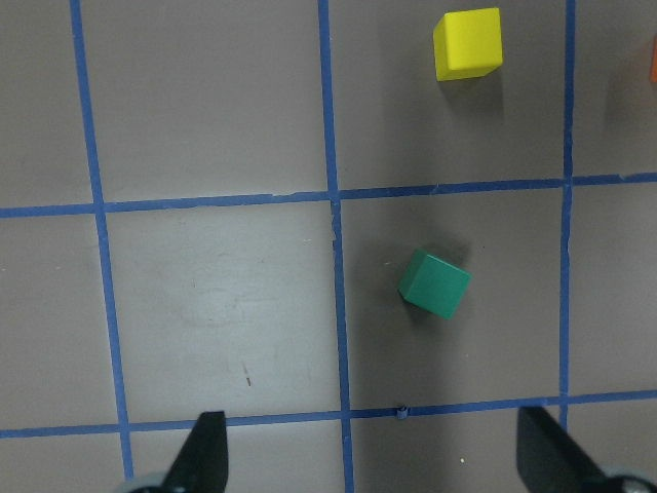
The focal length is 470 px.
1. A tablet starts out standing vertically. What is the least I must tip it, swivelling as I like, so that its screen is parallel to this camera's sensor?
82°.
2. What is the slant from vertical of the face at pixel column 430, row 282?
83°.
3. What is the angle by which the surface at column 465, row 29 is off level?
2°.
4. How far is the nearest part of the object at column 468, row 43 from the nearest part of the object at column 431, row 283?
16 centimeters.
